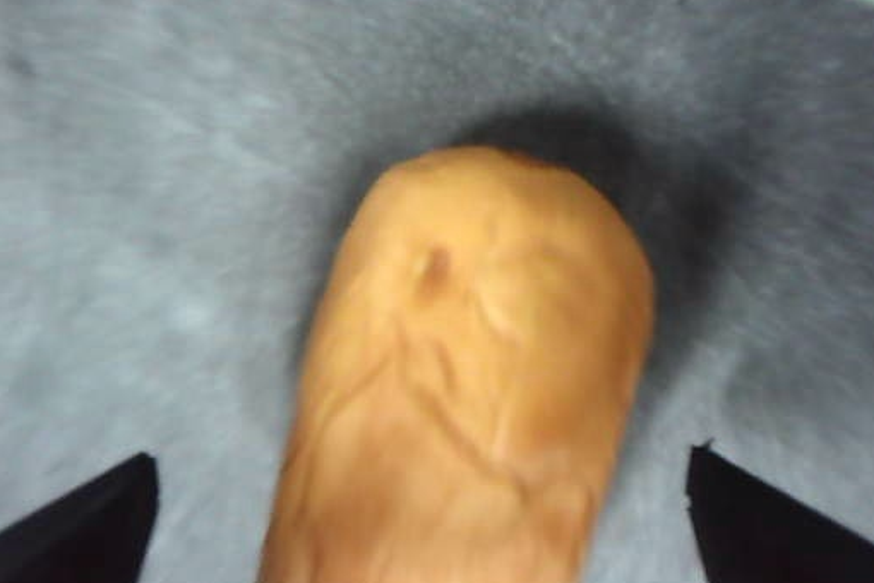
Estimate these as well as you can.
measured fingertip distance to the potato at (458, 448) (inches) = 1.1
